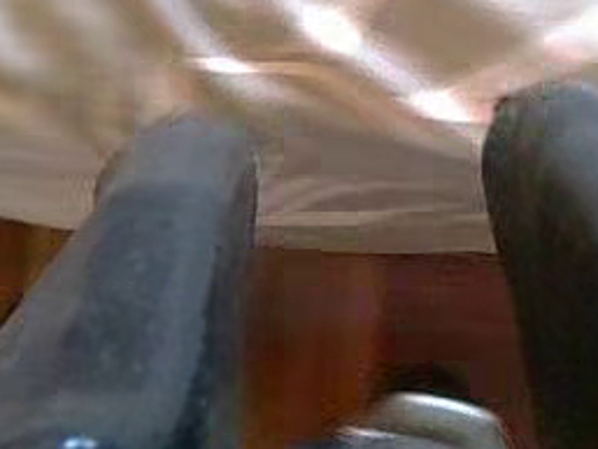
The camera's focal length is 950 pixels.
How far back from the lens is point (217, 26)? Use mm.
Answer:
About 307 mm.
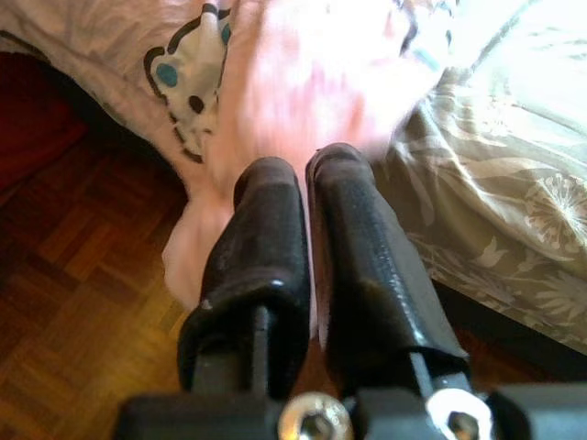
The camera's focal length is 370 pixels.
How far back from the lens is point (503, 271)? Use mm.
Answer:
About 463 mm.
